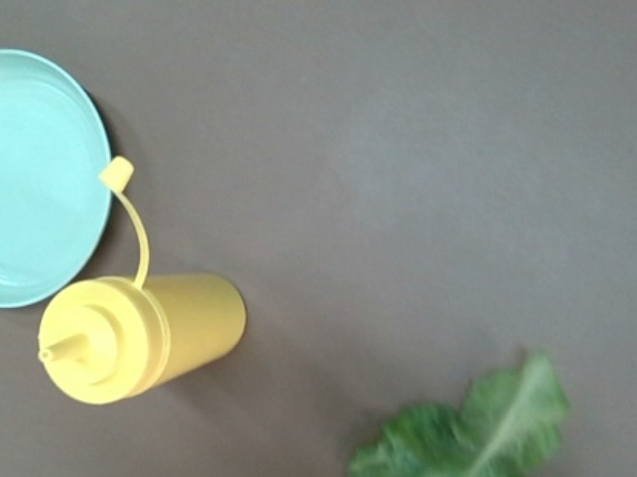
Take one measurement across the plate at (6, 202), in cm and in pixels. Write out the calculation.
Actual span ≈ 19.9 cm
Edges: (5, 50), (5, 306)
Span in pixels = 306 - 50 = 256 px
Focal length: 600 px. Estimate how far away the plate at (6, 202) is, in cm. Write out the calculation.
Distance = focal length × actual span / span in pixels = 600 × 19.9 / 256 = 46.6 cm
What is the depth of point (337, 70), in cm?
40.3
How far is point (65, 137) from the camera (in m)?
0.46
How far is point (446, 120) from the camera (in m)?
0.38
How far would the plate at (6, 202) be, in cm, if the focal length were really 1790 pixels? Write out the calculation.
Distance = focal length × actual span / span in pixels = 1790 × 19.9 / 256 = 139.1 cm
